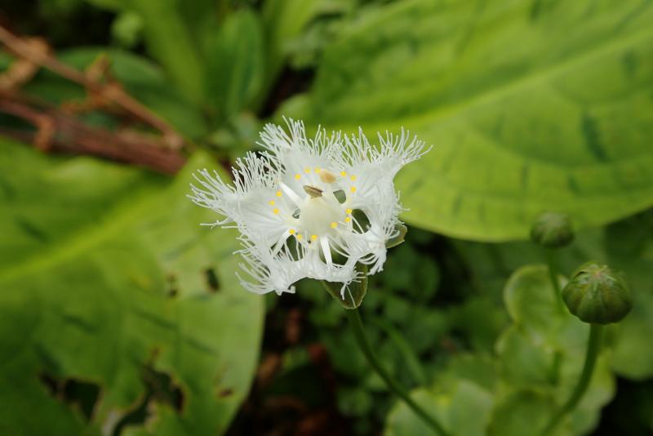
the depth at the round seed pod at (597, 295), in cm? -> 11.9 cm
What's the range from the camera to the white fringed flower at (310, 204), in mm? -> 131 mm
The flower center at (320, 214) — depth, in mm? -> 131 mm
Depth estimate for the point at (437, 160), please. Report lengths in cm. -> 17.6 cm
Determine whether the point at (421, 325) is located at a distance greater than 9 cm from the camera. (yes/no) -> yes
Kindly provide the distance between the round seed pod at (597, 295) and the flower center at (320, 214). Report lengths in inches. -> 1.4 in
